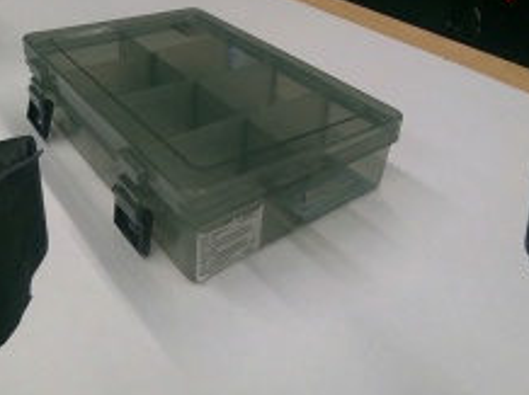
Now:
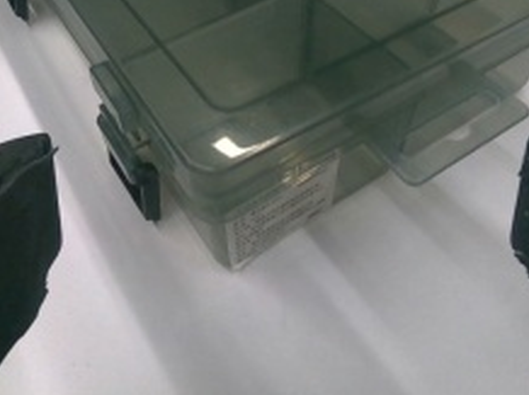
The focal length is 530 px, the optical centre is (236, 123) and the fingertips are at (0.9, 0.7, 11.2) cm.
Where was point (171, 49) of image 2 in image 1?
[168, 142]
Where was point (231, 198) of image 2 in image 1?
[202, 216]
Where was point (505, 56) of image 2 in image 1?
[356, 157]
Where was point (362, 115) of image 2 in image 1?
[275, 177]
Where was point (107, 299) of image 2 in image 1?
[115, 302]
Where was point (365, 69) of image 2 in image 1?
[274, 155]
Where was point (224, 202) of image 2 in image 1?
[198, 218]
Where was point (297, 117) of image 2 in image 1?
[240, 172]
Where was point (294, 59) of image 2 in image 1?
[238, 149]
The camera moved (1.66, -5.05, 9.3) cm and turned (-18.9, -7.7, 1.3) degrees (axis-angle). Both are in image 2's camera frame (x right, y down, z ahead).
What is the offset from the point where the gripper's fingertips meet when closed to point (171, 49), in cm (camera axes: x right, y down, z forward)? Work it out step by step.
Match in image 1: (168, 142)
Lens distortion: small
With the camera's turn undone = (168, 142) rotated by (18.9, 7.7, -1.3) degrees = (237, -36)
Disparity in y = -36 - 49 = -85 px
Pixels from centre = -36 - 123 = -159 px
Depth = (focal length × move down - pixels from centre × move ahead) / disparity = (530 × (-5.05) - (-159) × 9.3) / (-85) = (-2676.5 - (-1478.7)) / (-85) = -1197.8 / (-85) = 14.1 cm
Right of the camera = (x - centre x) × depth / focal length = (171 - 236) × 14.1 / 530 = -1.7 cm
Down from the camera = (y - centre y) × depth / focal length = (49 - 123) × 14.1 / 530 = -2.0 cm
Offset = (right, down, depth) - fingertips = (-1.7, -2.0, 14.1) - (0.9, 0.7, 11.2) = (-2.6, -2.7, 2.9) cm
Between the fingers? no
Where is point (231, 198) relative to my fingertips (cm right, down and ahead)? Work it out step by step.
Match in image 1: (202, 216)
Lens distortion: small
With the camera's turn undone = (202, 216) rotated by (18.9, 7.7, -1.3) degrees = (274, 39)
Disparity in y = 39 - 198 = -159 px
Pixels from centre = 39 - 123 = -84 px
Depth = (focal length × move down - pixels from centre × move ahead) / disparity = (530 × (-5.05) - (-84) × 9.3) / (-159) = (-2676.5 - (-781.2)) / (-159) = -1895.3 / (-159) = 11.9 cm
Right of the camera = (x - centre x) × depth / focal length = (231 - 236) × 11.9 / 530 = -0.1 cm
Down from the camera = (y - centre y) × depth / focal length = (198 - 123) × 11.9 / 530 = 1.7 cm
Offset = (right, down, depth) - fingertips = (-0.1, 1.7, 11.9) - (0.9, 0.7, 11.2) = (-1.0, 1.0, 0.7) cm
Between the fingers? maybe
